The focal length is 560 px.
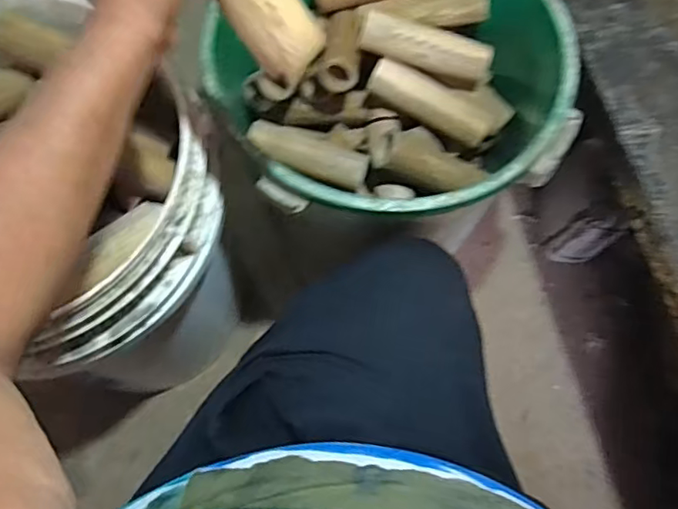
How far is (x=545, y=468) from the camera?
3.348 ft

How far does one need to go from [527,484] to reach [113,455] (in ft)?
2.457

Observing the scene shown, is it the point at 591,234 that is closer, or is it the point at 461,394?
the point at 461,394

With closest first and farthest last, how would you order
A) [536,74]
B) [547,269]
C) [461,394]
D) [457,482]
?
[457,482] → [461,394] → [536,74] → [547,269]

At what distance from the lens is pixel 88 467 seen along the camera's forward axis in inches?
39.76

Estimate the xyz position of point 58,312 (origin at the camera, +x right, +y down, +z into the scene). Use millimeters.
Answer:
(-258, 54, 519)

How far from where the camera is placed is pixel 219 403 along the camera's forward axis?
1.660 feet

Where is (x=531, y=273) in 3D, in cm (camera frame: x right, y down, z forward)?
(38.4, 3.8, 112.1)

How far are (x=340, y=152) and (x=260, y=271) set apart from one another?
14.25 inches

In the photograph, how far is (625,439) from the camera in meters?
1.056

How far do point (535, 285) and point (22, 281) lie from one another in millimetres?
974

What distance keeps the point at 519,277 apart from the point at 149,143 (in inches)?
30.05

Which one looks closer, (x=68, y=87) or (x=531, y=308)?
(x=68, y=87)

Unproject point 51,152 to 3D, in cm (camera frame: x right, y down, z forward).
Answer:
(-17.3, -6.2, 34.0)

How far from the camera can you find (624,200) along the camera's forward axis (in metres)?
0.664

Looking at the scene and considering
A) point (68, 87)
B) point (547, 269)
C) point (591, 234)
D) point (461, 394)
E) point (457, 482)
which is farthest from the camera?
point (547, 269)

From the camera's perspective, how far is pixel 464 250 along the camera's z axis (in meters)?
1.160

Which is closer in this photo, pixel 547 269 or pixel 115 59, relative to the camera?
pixel 115 59

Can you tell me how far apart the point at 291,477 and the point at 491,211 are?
90.1 centimetres

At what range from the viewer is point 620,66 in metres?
0.685

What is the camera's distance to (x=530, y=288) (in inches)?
43.78

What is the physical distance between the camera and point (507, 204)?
1.173 metres

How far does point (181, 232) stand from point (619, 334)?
89.5 centimetres
